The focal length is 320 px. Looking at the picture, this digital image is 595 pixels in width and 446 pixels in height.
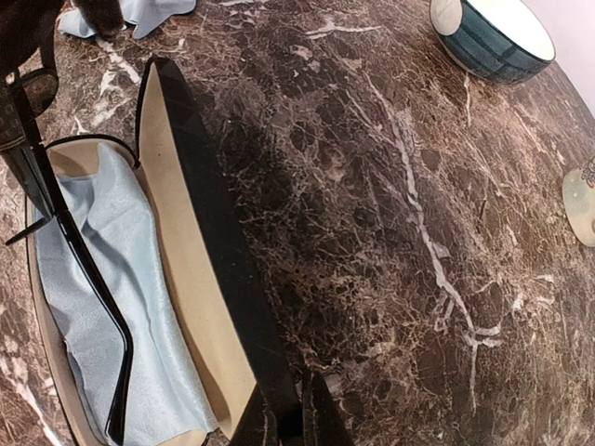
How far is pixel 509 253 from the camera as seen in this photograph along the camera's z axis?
0.180 metres

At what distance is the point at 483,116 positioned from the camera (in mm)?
211

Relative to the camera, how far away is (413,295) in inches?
6.32

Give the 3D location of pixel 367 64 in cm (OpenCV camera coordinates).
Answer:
(5.6, -11.3, 20.2)

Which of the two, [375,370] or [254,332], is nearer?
[254,332]

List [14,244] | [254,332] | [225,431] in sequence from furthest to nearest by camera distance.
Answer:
[14,244]
[225,431]
[254,332]

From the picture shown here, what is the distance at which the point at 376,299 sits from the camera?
157 millimetres

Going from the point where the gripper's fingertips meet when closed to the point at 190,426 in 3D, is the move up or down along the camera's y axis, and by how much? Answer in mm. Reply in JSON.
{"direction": "down", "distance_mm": 33}

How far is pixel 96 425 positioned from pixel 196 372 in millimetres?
57

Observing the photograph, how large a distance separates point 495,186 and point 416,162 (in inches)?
2.69

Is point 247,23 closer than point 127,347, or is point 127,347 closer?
point 127,347

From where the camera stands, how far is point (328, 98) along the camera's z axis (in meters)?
0.187

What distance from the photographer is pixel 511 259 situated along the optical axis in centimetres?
17.9

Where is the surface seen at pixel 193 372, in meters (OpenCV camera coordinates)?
(-0.036, 0.057, 0.109)

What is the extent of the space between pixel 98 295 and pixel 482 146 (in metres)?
0.255

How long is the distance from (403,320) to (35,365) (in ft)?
0.641

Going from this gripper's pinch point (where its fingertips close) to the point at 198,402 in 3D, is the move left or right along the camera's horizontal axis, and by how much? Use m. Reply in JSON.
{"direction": "left", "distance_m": 0.035}

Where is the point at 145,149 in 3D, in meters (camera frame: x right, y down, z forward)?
(-0.066, -0.034, 0.134)

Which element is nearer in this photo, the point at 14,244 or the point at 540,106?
the point at 14,244

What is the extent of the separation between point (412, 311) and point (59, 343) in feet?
0.579

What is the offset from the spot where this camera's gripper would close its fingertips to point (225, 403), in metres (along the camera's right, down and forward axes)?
(-0.024, 0.016, 0.013)

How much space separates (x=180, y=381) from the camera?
10.8cm

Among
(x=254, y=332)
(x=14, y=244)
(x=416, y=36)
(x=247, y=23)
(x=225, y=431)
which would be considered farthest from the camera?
(x=416, y=36)

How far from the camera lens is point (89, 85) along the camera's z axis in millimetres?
163

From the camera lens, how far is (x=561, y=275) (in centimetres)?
18.5

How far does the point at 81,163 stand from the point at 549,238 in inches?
12.42

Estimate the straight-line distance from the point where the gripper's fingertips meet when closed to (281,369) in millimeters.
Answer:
25
